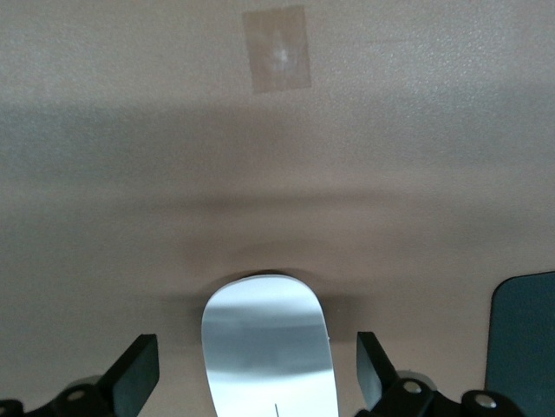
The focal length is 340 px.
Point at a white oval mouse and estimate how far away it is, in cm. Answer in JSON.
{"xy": [264, 332], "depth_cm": 15.8}
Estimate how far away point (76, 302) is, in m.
0.162
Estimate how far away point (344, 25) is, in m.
0.132
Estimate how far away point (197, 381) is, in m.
0.178
